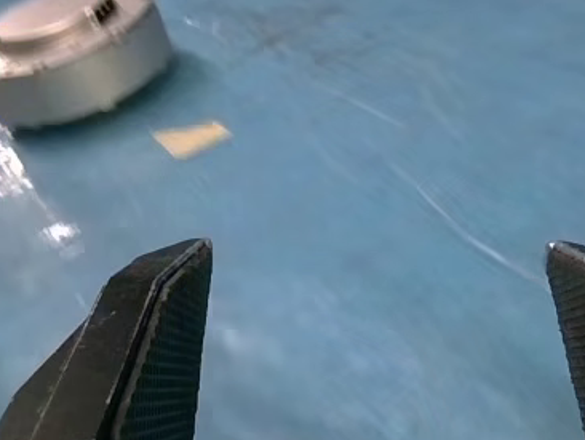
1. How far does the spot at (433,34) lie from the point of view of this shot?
30.2 cm
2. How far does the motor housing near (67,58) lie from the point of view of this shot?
28.2 cm
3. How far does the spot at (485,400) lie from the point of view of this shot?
14.6 cm
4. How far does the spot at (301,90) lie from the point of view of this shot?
29.1 cm
